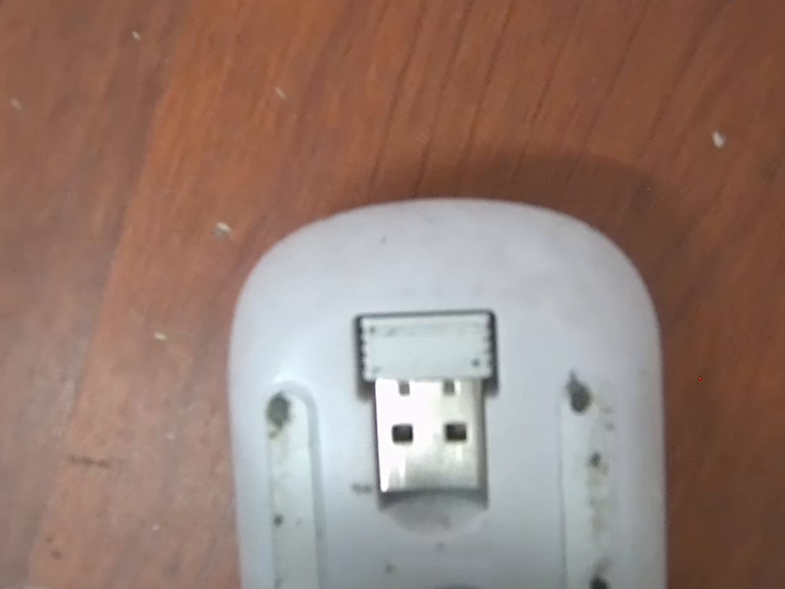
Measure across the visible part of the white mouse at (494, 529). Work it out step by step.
Actual size ≈ 5.0 cm
Opposite edges: (238, 533), (664, 527)
Size in pixels = √((664 − 238)² + (533 − 527)²) = 426 px
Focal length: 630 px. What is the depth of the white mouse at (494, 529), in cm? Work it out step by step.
Depth = focal length × actual size ÷ size in pixels = 630 × 5.0 ÷ 426 = 7.4 cm
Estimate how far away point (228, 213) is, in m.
0.096
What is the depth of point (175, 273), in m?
0.097
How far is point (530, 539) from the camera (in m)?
0.071
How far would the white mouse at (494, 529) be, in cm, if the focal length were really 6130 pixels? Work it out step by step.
Depth = focal length × actual size ÷ size in pixels = 6130 × 5.0 ÷ 426 = 71.9 cm
